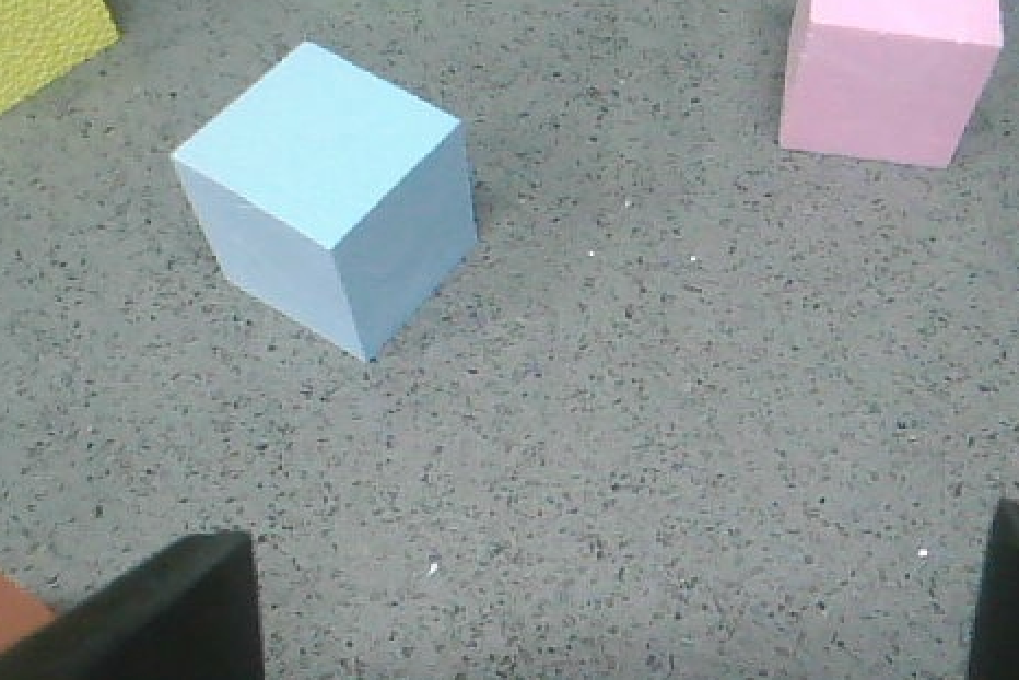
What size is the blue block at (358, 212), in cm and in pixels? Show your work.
True size ~ 8.1 cm
Edge pixels: (233, 102), (436, 282)
Size in pixels = sqrt((436 - 233)**2 + (282 - 102)**2) = 271 px
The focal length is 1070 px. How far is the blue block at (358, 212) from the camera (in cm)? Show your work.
Distance = focal length * true size / size in pixels = 1070 * 8.1 / 271 = 32.0 cm
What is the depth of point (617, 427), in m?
0.334
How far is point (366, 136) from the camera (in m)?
0.314
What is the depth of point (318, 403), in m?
0.335
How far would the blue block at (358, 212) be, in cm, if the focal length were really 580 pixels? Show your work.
Distance = focal length * true size / size in pixels = 580 * 8.1 / 271 = 17.3 cm
